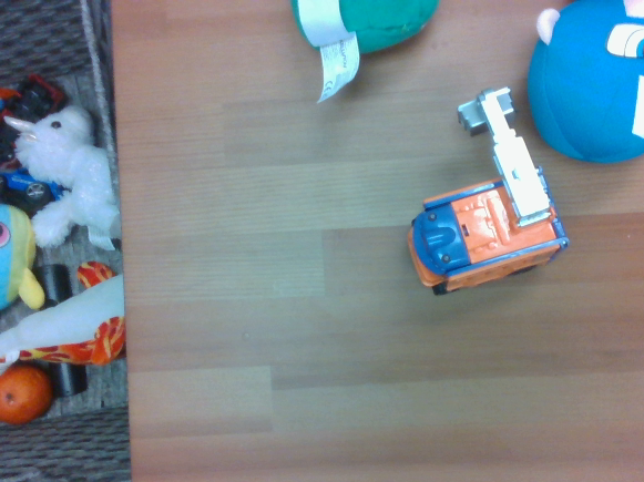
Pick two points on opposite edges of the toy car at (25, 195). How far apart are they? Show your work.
Physical size ~ 4.8 cm
Edge pixels: (19, 208), (34, 177)
Size in pixels = sqrt((34 - 19)**2 + (208 - 177)**2) = 34 px
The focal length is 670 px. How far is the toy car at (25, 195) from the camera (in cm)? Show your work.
Distance = focal length * physical size / size in pixels = 670 * 4.8 / 34 = 94.6 cm
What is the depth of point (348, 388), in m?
0.426
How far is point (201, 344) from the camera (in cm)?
43.2
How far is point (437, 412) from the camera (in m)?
0.423
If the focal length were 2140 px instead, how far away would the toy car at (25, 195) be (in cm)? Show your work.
Distance = focal length * physical size / size in pixels = 2140 * 4.8 / 34 = 302.1 cm
